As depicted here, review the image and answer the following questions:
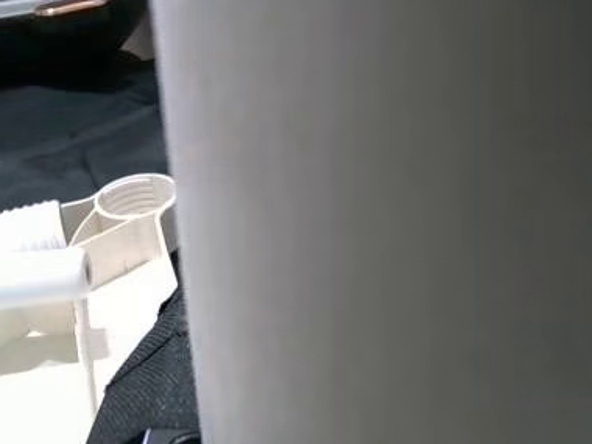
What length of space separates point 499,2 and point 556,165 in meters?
0.01

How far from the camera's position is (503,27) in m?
0.04

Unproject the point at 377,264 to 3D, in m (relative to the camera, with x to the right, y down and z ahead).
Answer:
(0.006, 0.003, 0.048)

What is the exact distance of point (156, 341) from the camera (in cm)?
7.8

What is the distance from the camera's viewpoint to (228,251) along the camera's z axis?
54mm

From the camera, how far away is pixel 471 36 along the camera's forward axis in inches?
1.54

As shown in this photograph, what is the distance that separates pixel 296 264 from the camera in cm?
5.0

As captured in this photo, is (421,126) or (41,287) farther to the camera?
(41,287)

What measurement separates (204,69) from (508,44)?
2.2 cm

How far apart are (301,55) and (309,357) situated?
0.03 metres

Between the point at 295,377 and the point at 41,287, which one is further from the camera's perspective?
the point at 41,287

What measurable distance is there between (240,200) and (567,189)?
0.03 meters

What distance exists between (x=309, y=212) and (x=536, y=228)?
17 millimetres

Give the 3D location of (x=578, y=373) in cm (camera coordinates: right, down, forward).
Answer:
(2.2, 1.2, 5.0)

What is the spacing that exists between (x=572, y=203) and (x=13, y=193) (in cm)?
36.9

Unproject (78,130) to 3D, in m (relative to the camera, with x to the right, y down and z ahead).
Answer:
(-0.148, -0.063, 0.427)

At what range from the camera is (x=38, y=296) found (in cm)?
24.1

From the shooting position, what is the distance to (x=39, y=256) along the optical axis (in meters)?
0.25

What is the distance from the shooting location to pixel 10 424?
224mm

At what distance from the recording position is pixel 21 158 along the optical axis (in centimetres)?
40.0
